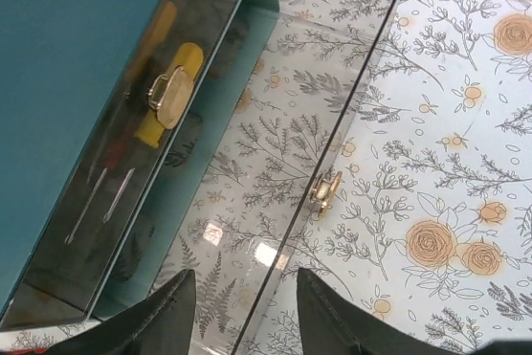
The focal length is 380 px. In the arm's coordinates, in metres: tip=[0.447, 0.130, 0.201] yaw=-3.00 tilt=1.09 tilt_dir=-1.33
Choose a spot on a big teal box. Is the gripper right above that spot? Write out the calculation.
Big teal box: at (69, 90)
Where the gripper would land: (288, 295)
Gap right in the image ≈ -0.107 m
Gap up in the image ≈ 0.108 m
Image right, in the arm's axes = (cos(yaw), sin(yaw)) = (cos(-3.00), sin(-3.00)) = (-0.990, -0.141)
Image up, in the arm's axes = (-sin(yaw), cos(yaw)) = (0.141, -0.990)
Move = gap right * image right + gap up * image up = -0.107 * (-0.990, -0.141) + 0.108 * (0.141, -0.990) = (0.121, -0.092) m
Target = tip + move = (0.447, 0.130) + (0.121, -0.092) = (0.568, 0.038) m
Length of the move = sqrt(0.121^2 + (-0.092)^2) = 0.152 m
Lined up (within 0.02 m)? 0.152 >= 0.02, so no
